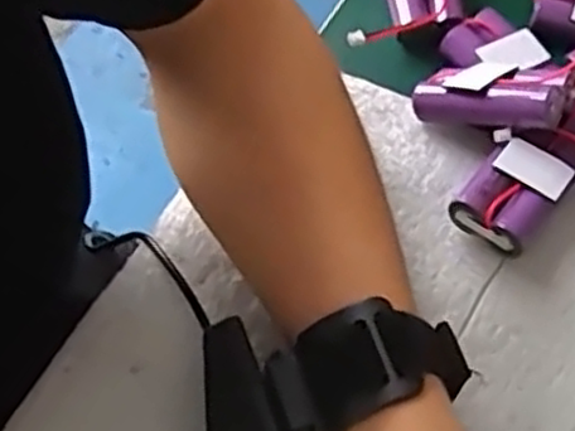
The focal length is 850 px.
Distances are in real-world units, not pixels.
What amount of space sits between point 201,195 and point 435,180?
103 mm

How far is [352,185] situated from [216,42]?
3.05 inches

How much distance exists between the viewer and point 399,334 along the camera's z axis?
27.1 centimetres

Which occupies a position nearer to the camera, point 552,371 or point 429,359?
point 429,359

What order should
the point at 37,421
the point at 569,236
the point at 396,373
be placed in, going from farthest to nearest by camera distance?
the point at 569,236 → the point at 37,421 → the point at 396,373

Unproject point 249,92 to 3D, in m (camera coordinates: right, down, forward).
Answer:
(-0.014, -0.046, 0.324)

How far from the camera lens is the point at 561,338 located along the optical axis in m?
0.334

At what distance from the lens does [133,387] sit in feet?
1.076

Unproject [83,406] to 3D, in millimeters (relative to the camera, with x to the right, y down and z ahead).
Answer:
(-77, 72, 326)

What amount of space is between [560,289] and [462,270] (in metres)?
0.041

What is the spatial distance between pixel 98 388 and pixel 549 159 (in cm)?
20.5

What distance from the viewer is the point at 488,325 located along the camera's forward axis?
0.338m

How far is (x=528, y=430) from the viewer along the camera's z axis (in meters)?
0.318

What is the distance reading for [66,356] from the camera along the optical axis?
336 millimetres

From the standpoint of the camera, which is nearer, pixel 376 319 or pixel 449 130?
pixel 376 319

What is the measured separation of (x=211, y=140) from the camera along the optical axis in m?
0.335

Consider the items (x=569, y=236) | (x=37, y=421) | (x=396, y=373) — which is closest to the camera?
(x=396, y=373)

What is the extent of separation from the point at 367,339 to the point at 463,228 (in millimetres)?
103

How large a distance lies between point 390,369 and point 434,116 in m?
0.157

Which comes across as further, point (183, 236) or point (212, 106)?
point (183, 236)

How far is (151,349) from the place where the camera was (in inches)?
13.14

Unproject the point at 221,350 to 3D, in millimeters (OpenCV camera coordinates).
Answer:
(-24, 49, 307)

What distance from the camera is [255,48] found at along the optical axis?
1.089 ft
